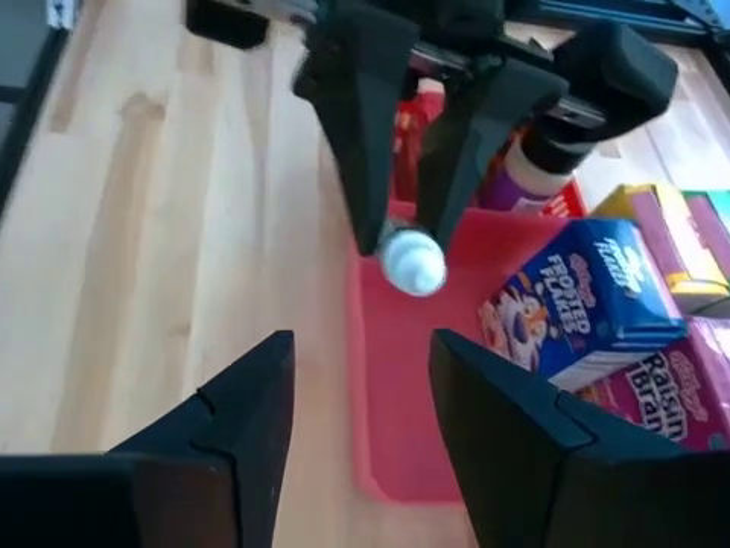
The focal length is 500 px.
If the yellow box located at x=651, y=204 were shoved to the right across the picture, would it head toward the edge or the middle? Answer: the edge
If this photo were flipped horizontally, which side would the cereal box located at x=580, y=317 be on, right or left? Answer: left
